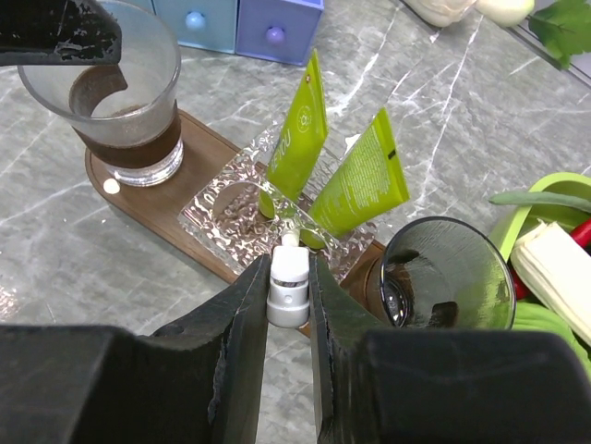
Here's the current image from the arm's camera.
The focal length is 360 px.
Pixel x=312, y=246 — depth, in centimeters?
Pixel x=312, y=246 sits 23.0 centimeters from the camera.

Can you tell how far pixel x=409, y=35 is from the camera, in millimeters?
The depth of pixel x=409, y=35 is 440 millimeters.

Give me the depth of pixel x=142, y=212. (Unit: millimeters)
In this image, the depth of pixel x=142, y=212 is roughly 288 millimeters.

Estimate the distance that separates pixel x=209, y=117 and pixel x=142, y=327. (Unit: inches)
A string stretched from pixel x=209, y=117 to pixel x=142, y=327 would measure 7.8 inches.

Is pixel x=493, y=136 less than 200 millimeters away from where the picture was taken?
no

